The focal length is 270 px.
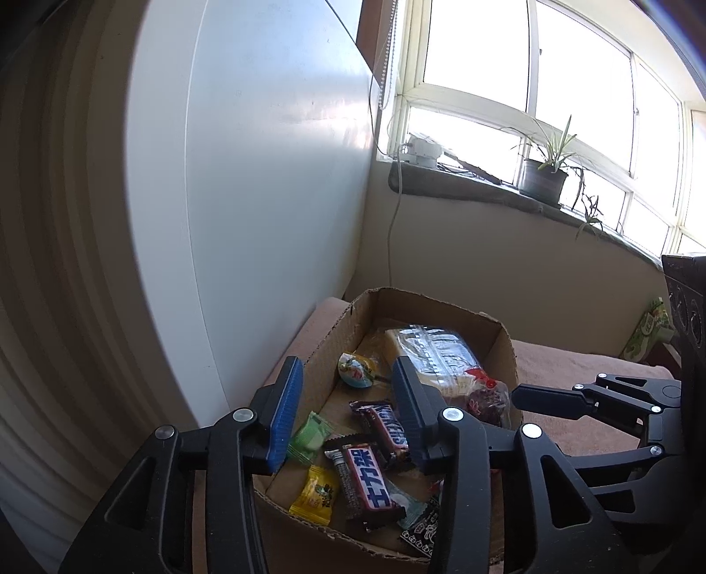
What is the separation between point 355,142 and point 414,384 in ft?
1.495

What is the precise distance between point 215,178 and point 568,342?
1.069 metres

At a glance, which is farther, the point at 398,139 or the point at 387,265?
the point at 398,139

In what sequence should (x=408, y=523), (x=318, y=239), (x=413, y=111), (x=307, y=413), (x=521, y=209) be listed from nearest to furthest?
1. (x=408, y=523)
2. (x=307, y=413)
3. (x=318, y=239)
4. (x=521, y=209)
5. (x=413, y=111)

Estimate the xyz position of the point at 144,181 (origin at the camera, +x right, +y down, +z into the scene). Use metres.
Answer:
(-0.078, -0.043, 0.075)

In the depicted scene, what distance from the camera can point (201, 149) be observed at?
0.110 meters

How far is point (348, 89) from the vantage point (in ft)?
1.016

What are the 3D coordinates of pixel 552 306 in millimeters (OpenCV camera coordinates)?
(646, 41, 680)

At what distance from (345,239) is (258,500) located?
487mm

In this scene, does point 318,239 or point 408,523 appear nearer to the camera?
point 408,523

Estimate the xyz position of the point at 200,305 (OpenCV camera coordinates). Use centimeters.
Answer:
(-8.7, 0.7, 14.3)

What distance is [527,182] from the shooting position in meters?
0.628

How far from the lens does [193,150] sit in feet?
0.341

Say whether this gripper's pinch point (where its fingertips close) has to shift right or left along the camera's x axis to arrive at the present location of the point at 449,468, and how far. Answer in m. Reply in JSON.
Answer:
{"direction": "right", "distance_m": 0.027}

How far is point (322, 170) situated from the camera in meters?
0.307

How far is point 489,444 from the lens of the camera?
63 mm

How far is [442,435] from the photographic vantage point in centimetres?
7.0

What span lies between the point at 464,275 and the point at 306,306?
516mm

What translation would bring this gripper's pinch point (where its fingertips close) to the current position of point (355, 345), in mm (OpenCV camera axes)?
(9, 22, 167)

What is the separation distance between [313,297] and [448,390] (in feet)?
0.804

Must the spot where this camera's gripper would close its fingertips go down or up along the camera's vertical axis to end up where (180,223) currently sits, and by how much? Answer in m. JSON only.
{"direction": "up", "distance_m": 0.067}

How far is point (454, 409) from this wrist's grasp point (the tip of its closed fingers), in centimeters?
6.3

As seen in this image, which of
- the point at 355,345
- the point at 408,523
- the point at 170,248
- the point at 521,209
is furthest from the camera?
the point at 521,209

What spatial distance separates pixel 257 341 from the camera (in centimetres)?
23.5

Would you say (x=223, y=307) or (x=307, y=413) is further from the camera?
(x=307, y=413)

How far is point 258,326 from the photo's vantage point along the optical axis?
0.759ft

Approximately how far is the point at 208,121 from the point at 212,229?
0.206ft
